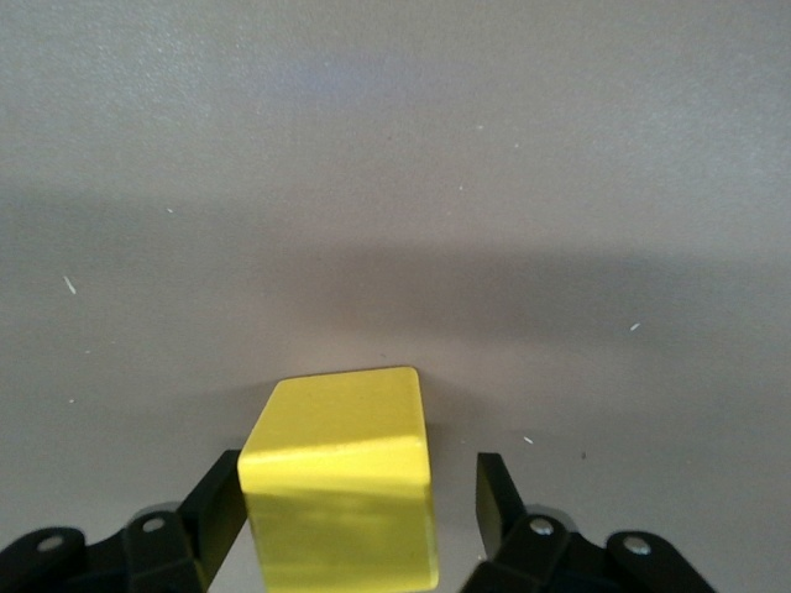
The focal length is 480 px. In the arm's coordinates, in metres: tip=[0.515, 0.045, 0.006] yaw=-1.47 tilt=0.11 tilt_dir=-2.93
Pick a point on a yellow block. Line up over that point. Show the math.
Yellow block: at (336, 476)
Where the gripper would land: (367, 472)
Gap right in the image: about -0.006 m
Gap up in the image: about 0.021 m
Image right, in the arm's axes = (cos(yaw), sin(yaw)) = (cos(-1.47), sin(-1.47)) = (0.101, -0.995)
Image up, in the arm's axes = (-sin(yaw), cos(yaw)) = (0.995, 0.101)
Move = gap right * image right + gap up * image up = -0.006 * (0.101, -0.995) + 0.021 * (0.995, 0.101) = (0.020, 0.008) m
Goal = tip + move = (0.515, 0.045) + (0.020, 0.008) = (0.535, 0.053) m
Length of the move = sqrt(0.020^2 + 0.008^2) = 0.022 m
Lined up to begin with (within 0.02 m)? 0.022 >= 0.02, so no
